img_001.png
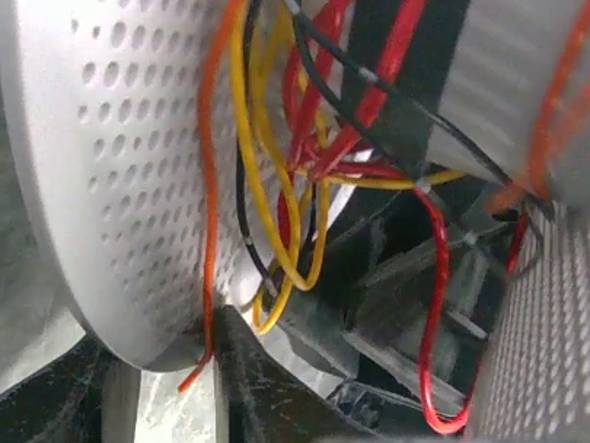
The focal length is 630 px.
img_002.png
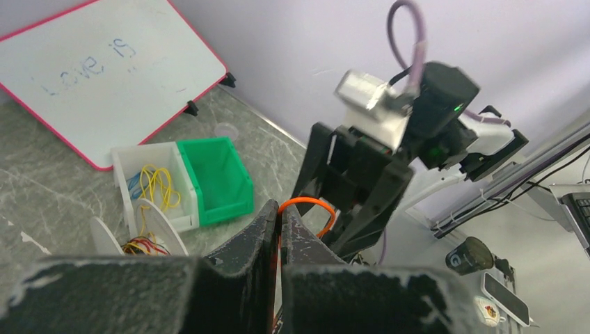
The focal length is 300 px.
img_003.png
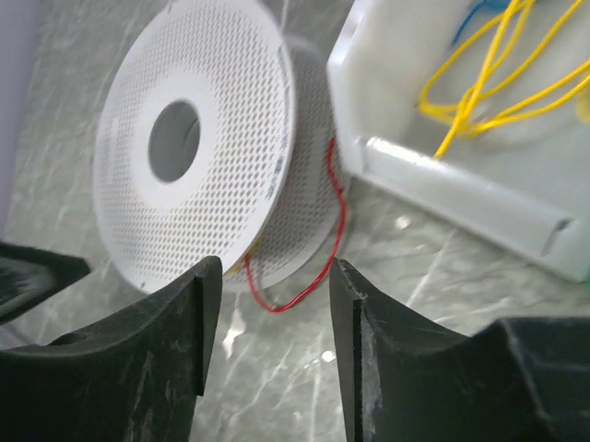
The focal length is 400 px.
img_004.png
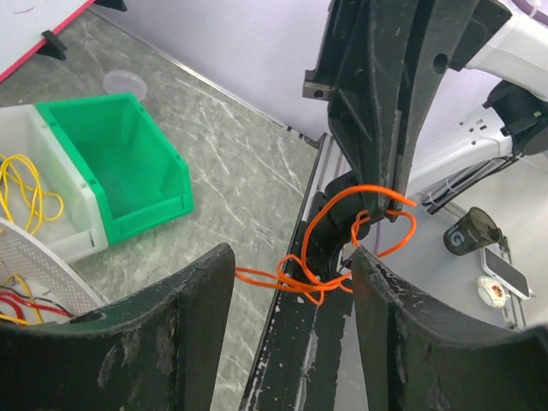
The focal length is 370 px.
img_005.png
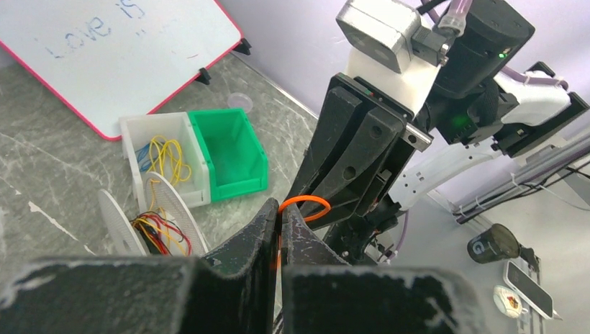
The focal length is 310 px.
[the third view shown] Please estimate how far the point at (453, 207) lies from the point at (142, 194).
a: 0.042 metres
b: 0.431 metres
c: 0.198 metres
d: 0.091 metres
c
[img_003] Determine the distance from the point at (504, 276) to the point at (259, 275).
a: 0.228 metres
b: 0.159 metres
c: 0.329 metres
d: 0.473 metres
b
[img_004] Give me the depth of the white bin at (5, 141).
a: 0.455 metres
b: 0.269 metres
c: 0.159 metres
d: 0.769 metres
a
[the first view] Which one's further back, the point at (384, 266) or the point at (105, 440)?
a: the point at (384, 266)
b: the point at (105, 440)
a
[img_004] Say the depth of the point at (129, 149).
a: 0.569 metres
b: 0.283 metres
a
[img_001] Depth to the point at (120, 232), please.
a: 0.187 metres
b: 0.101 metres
b
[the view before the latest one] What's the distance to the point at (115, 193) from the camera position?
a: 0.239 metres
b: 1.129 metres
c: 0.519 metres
c
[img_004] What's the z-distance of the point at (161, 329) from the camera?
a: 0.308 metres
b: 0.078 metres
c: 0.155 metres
b
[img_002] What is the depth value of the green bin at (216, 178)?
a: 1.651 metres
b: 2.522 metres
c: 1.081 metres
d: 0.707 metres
d
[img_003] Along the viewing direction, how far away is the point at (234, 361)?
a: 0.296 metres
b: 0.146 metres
a
